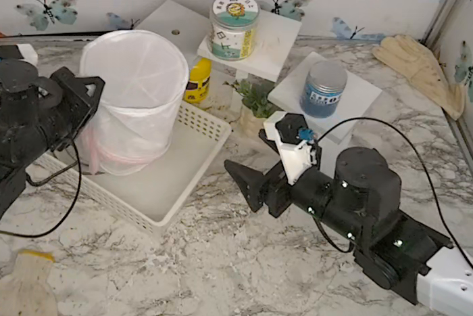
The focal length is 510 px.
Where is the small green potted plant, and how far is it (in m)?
(255, 94), 1.007 m
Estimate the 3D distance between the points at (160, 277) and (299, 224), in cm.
25.6
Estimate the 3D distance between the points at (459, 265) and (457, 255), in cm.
1.4
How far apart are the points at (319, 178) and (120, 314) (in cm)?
41.4
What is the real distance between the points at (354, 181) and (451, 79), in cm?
78.0
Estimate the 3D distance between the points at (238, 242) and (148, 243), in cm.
16.4
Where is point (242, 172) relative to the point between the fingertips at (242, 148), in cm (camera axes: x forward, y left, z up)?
-6.6, 0.9, -2.5
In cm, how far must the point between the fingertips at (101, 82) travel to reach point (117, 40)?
8.6
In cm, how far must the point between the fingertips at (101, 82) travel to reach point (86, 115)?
10.4
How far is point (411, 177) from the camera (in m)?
1.00
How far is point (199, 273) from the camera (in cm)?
88.5
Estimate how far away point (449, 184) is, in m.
1.00
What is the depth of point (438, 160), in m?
1.03
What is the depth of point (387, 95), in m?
1.14
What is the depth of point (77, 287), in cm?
87.3
